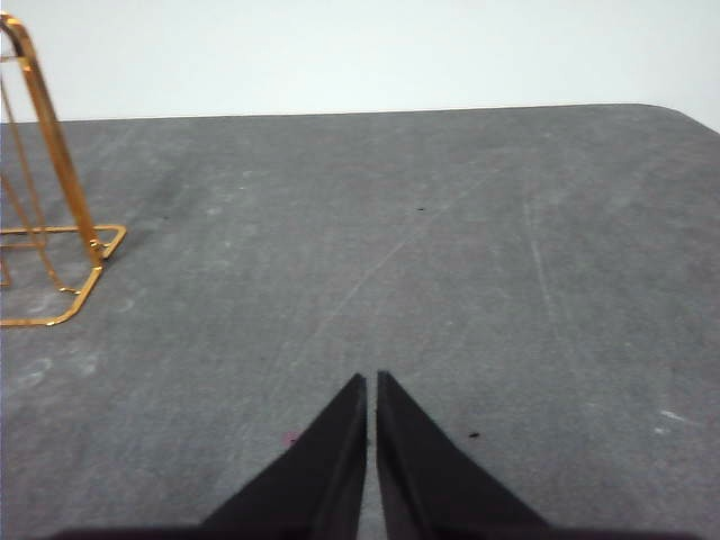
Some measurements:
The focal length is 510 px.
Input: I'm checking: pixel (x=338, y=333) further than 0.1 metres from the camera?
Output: yes
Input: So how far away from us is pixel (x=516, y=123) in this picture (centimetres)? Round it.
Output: roughly 66 centimetres
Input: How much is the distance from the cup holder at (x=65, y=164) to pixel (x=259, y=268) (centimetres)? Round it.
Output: roughly 14 centimetres
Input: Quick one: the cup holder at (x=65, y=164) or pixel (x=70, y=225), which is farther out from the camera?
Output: pixel (x=70, y=225)
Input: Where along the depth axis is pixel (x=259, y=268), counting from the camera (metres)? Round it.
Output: roughly 0.38 metres
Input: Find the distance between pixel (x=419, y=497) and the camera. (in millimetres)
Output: roughly 73 millimetres
